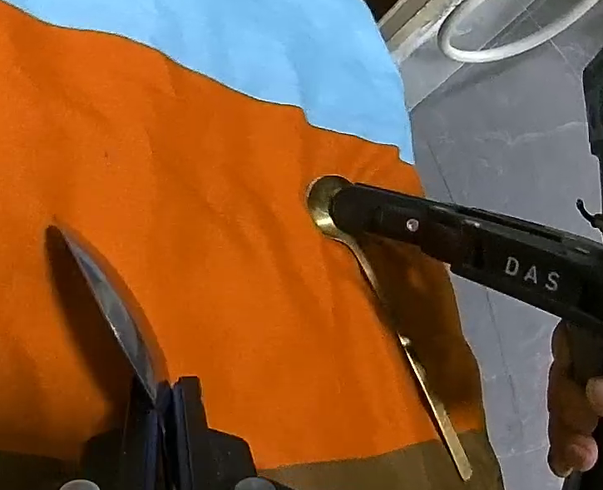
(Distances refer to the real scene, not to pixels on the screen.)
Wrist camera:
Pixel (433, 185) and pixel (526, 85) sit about 23.8cm from each other.
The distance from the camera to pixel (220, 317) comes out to 15.1cm.
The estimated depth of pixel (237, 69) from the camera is 22.0cm.
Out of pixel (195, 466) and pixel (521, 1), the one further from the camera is pixel (521, 1).
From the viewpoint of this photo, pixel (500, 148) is 77.1cm away.
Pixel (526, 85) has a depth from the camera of 74.3cm.
